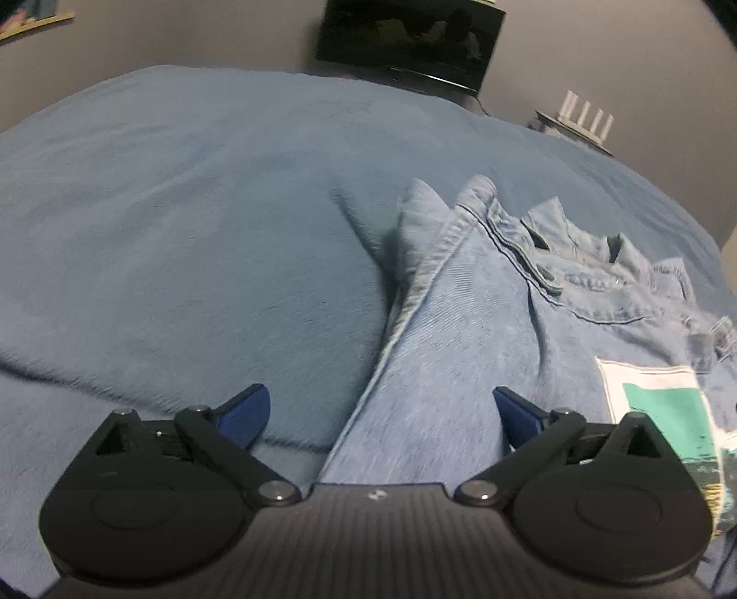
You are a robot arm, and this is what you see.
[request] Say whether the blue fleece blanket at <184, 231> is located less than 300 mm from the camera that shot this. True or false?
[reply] true
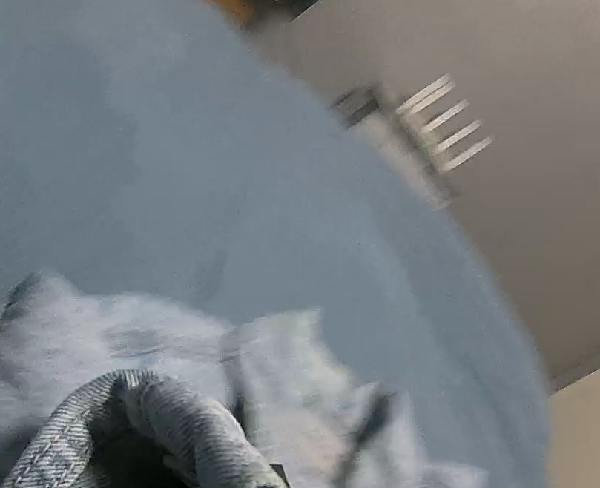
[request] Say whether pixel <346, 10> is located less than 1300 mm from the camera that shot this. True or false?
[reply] false
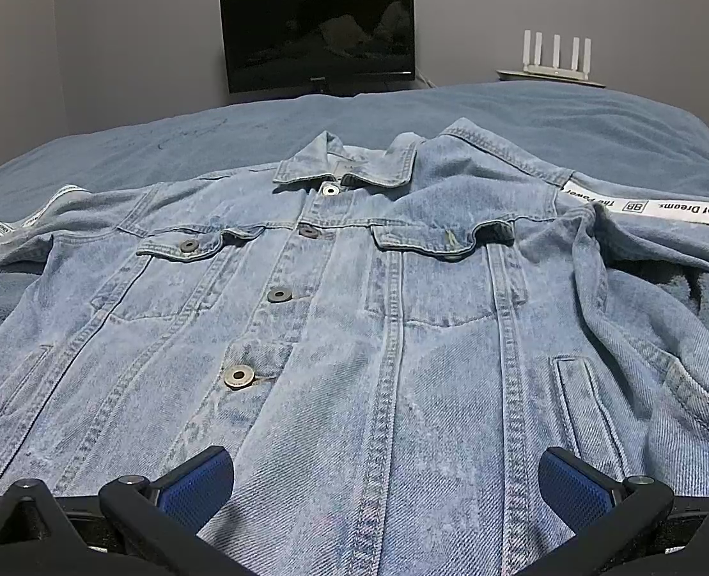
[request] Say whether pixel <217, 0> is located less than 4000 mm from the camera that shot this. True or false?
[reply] true
